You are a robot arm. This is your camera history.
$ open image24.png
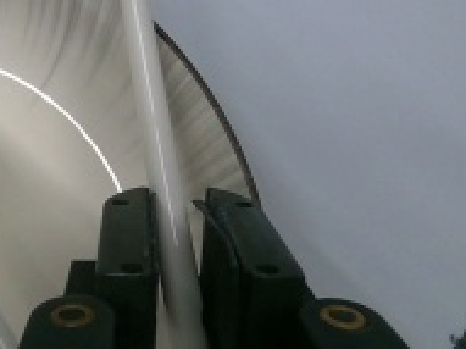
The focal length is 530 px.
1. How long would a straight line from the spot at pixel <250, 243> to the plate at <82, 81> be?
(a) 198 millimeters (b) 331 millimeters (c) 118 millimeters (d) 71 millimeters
d
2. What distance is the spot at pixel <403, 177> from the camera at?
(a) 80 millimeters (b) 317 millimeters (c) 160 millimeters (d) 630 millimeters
c
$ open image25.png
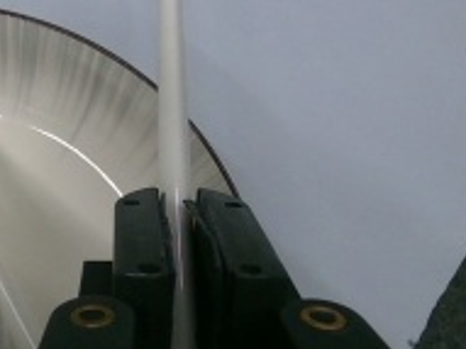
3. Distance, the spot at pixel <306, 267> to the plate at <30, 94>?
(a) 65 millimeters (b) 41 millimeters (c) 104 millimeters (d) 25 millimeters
c
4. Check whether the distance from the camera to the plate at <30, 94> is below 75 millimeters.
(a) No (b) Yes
a
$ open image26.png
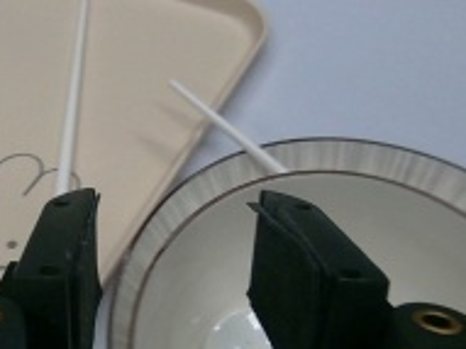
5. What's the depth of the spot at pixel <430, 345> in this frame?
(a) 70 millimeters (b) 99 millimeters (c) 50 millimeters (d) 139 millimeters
a
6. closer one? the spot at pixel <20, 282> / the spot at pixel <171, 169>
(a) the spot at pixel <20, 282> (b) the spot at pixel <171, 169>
a
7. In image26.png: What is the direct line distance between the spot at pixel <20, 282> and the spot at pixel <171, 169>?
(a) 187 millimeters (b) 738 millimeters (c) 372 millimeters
a
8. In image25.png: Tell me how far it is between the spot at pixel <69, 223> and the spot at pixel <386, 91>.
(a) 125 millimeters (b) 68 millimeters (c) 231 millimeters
a
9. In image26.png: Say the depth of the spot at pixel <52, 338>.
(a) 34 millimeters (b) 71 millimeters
b
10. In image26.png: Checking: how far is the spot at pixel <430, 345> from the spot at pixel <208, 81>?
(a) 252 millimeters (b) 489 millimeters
a
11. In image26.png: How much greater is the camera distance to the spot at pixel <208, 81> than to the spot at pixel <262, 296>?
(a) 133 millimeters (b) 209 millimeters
b
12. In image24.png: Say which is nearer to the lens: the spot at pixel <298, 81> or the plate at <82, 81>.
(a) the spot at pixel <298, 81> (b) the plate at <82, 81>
b
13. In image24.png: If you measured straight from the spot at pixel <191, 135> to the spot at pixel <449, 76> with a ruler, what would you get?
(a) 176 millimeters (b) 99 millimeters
b
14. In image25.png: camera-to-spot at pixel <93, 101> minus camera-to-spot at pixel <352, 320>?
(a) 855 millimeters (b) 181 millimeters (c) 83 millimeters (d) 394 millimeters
c
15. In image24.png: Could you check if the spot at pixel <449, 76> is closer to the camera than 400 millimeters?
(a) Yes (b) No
a
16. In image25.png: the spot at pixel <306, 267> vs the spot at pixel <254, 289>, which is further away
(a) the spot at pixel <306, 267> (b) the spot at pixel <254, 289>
a
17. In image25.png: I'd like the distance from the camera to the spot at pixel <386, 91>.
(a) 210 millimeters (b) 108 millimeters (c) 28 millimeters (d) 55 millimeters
a
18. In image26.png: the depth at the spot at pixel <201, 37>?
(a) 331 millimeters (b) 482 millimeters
a
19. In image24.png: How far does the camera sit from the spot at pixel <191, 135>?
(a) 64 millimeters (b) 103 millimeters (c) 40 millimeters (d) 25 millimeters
b
